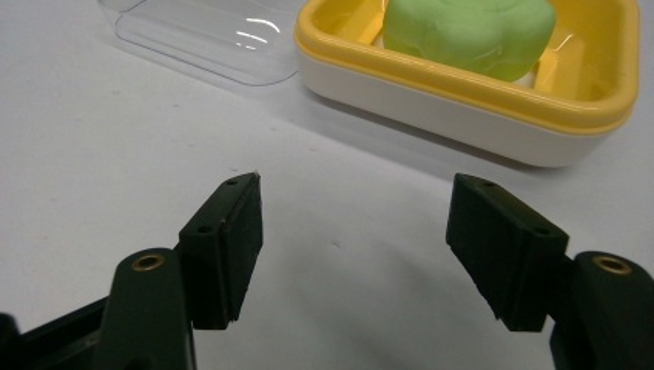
### Locate the lid with one point.
column 209, row 36

### Point to the green block, then give the depth in centimeters.
column 471, row 30, 12.0 cm

### Give a pixel on the yellow tray, and its distance along the optical axis in centimeters.
column 431, row 99, 12.6 cm

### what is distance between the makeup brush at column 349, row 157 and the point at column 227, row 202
Not in view

